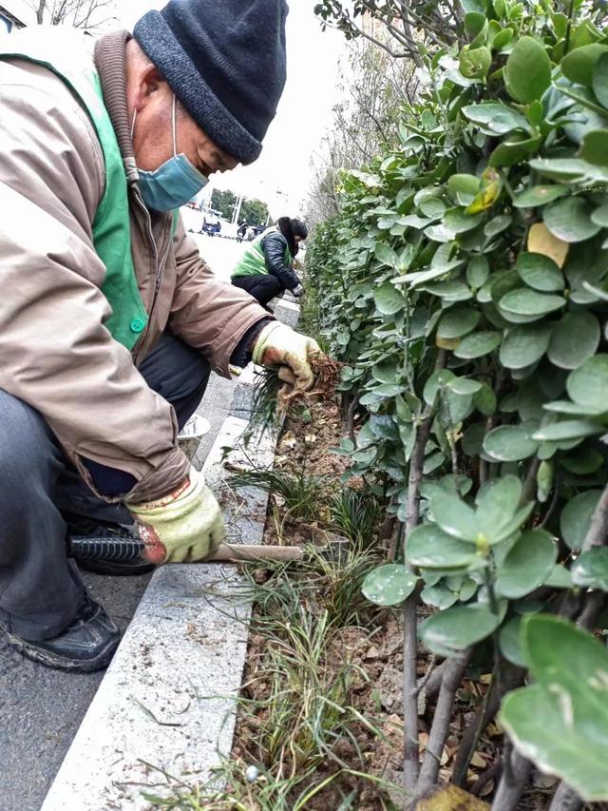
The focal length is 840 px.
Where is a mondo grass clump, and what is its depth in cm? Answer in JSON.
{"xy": [287, 395], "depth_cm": 156.8}
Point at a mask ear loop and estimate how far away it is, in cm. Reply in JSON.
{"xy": [175, 128], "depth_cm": 129.1}
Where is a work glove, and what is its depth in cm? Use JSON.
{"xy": [180, 523], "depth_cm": 120.2}
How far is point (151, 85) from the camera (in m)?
1.275
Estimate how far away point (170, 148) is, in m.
1.302
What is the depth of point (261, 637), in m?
1.212
